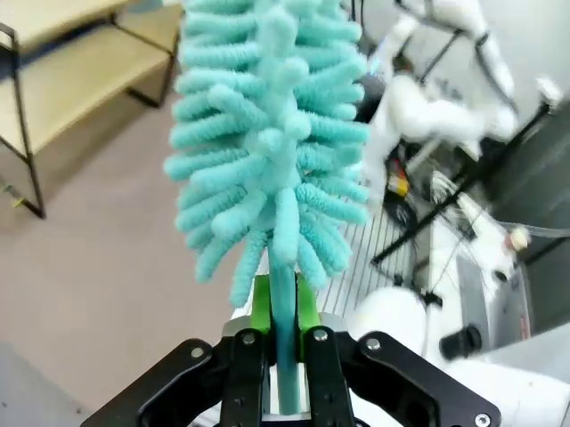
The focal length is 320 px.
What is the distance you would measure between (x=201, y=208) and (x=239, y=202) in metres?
0.012

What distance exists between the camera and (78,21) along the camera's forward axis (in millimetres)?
299

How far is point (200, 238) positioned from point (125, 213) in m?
0.535

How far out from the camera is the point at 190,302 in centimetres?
53.5

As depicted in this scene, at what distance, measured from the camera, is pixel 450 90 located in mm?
2508

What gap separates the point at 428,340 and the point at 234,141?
0.881 m

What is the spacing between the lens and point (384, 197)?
1177 mm

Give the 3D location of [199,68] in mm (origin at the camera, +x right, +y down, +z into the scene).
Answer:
(-27, -47, 92)

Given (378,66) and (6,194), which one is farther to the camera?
(378,66)

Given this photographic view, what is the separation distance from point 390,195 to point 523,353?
0.818 meters

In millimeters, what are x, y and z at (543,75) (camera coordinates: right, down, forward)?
(2872, -1596, 2506)

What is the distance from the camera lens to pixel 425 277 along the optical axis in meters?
0.941

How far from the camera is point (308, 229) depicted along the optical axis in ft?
0.359

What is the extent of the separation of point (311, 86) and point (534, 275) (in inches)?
115.64

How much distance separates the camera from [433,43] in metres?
2.173

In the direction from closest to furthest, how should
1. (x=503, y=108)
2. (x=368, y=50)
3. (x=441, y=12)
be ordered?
(x=441, y=12), (x=503, y=108), (x=368, y=50)

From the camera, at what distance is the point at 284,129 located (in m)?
0.090

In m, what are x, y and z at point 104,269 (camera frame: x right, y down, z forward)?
(-0.311, 0.087, 0.492)

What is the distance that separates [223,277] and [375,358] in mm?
518

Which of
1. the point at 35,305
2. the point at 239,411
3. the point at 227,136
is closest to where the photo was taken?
the point at 239,411

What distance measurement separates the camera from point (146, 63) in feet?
1.868

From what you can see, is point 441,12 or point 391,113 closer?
point 441,12

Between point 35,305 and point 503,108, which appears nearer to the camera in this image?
point 35,305
